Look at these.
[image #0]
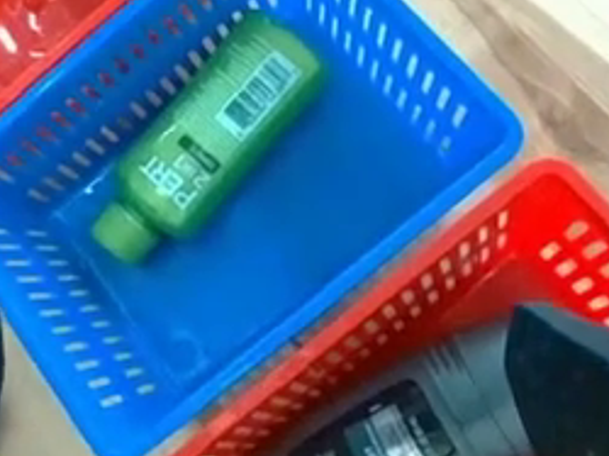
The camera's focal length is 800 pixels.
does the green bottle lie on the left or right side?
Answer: left
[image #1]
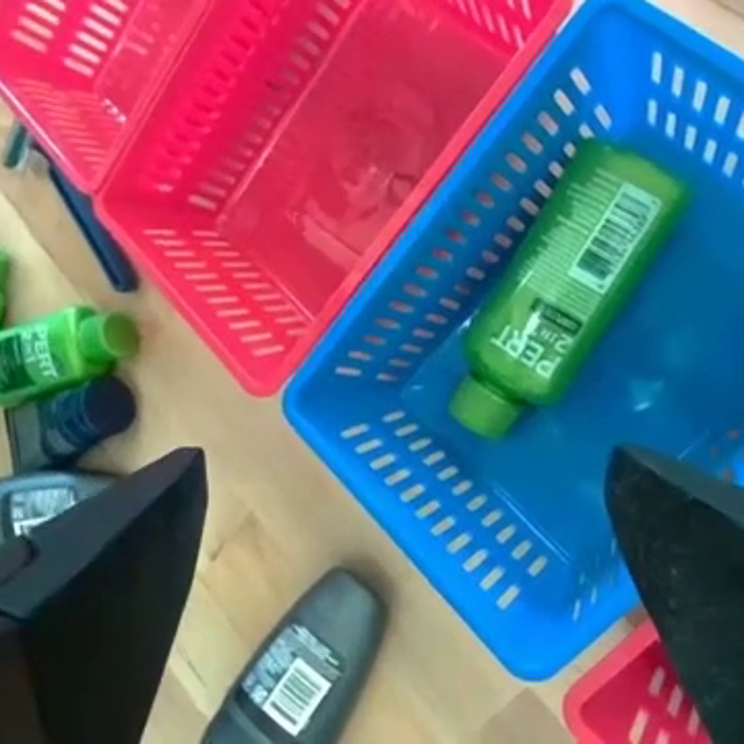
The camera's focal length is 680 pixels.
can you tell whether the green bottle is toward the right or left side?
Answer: right
